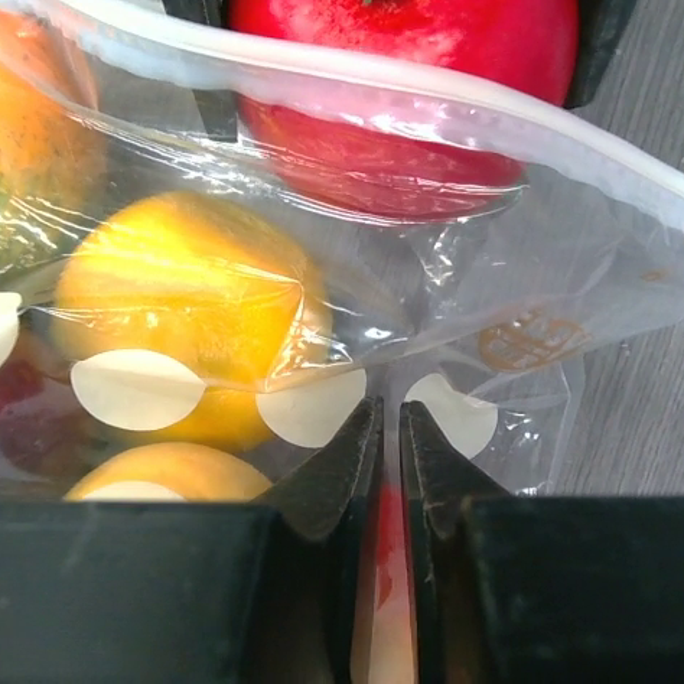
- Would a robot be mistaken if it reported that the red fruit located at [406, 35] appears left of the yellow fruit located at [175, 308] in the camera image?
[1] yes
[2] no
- [1] yes
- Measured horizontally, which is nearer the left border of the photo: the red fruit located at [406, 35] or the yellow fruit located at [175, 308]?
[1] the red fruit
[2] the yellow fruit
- [2] the yellow fruit
